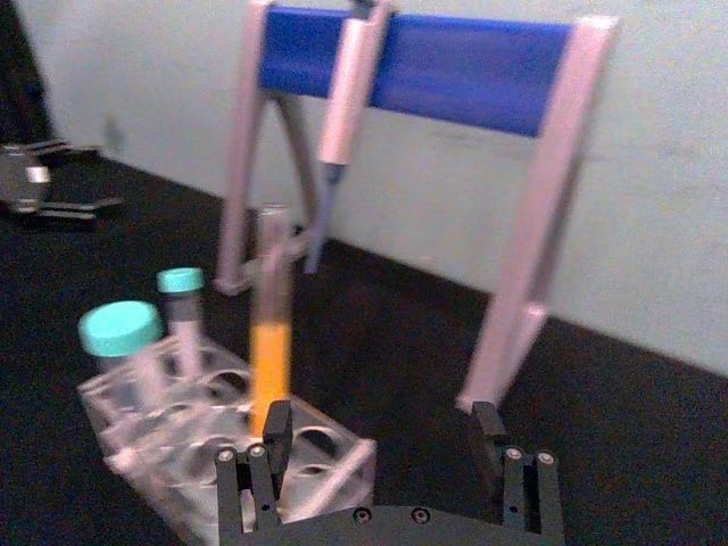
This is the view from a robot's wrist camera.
From the look of it, point (311, 148) is 0.505 m from the camera.
The estimated depth of point (438, 415) from the camera is 0.348 m.
The estimated depth of the test tube at (271, 330) from the camera is 0.247 m.
Measured point to point, the test tube at (271, 330) and point (435, 349) are 0.209 m apart.
The distance between the camera and point (274, 72) comes out to 0.394 m.
Relative to the camera, point (606, 327) sits at a depth of 0.443 m.
Ranking point (160, 420) and point (435, 349) by depth, the farther comes out as point (435, 349).
The distance from the camera to point (170, 463) is 0.242 m.
